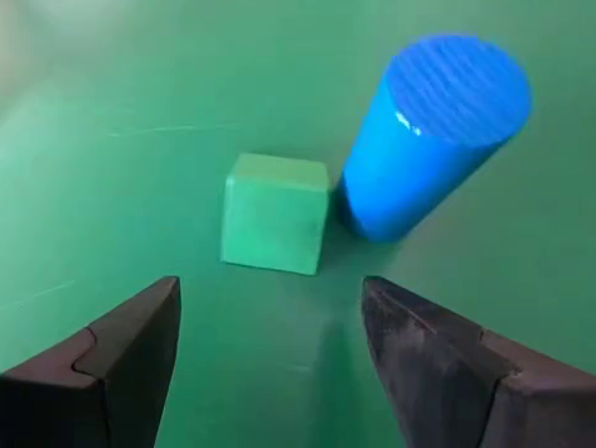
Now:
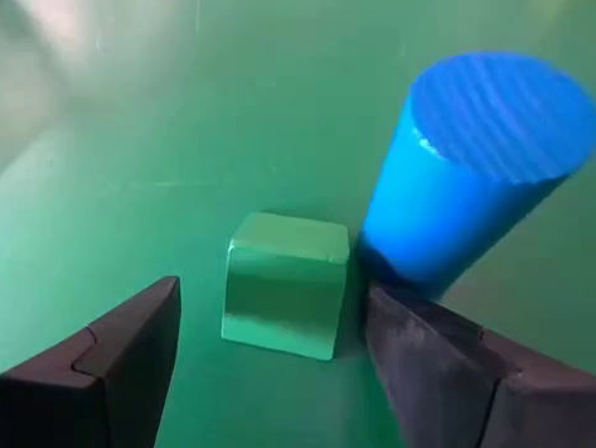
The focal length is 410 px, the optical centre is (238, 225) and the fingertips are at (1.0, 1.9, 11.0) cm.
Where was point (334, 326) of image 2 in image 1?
[317, 247]
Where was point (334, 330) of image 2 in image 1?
[317, 250]
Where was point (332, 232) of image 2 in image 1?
[314, 171]
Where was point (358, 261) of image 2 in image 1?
[338, 200]
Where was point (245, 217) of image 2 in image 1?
[237, 157]
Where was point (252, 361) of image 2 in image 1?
[247, 281]
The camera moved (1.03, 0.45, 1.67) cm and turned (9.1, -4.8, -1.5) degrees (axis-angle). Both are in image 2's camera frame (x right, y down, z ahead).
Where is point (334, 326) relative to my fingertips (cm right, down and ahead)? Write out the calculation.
In image 1: (317, 247)
Lens distortion: small
Corrected for the turn = (317, 247) rotated by (-9.1, 4.8, 1.5) degrees = (354, 317)
Shift in x = 354 - 334 = 20 px
Pixels from centre = 354 - 238 = 116 px
Depth = (focal length · move right - pixels from centre · move ahead) / shift = (410 · 1.03 - 116 · 1.67) / 20 = (422.3 - 193.72) / 20 = 228.58 / 20 = 11.4 cm
Right of the camera = (x - centre x) · depth / focal length = (334 - 238) · 11.4 / 410 = 2.7 cm
Down from the camera = (y - centre y) · depth / focal length = (326 - 225) · 11.4 / 410 = 2.8 cm
From the fingertips = (right, down, depth) - fingertips = (2.7, 2.8, 11.4) - (1.0, 1.9, 11.0) = (1.7, 0.9, 0.4) cm
Is that point where the fingertips would close? maybe
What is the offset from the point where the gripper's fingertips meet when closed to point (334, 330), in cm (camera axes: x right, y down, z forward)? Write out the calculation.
In image 1: (317, 250)
Lens distortion: small
Corrected for the turn = (317, 250) rotated by (-9.1, 4.8, 1.5) degrees = (354, 320)
Shift in x = 354 - 334 = 20 px
Pixels from centre = 354 - 238 = 116 px
Depth = (focal length · move right - pixels from centre · move ahead) / shift = (410 · 1.03 - 116 · 1.67) / 20 = (422.3 - 193.72) / 20 = 228.58 / 20 = 11.4 cm
Right of the camera = (x - centre x) · depth / focal length = (334 - 238) · 11.4 / 410 = 2.7 cm
Down from the camera = (y - centre y) · depth / focal length = (330 - 225) · 11.4 / 410 = 2.9 cm
From the fingertips = (right, down, depth) - fingertips = (2.7, 2.9, 11.4) - (1.0, 1.9, 11.0) = (1.7, 1.0, 0.4) cm
Is that point where the fingertips would close? maybe
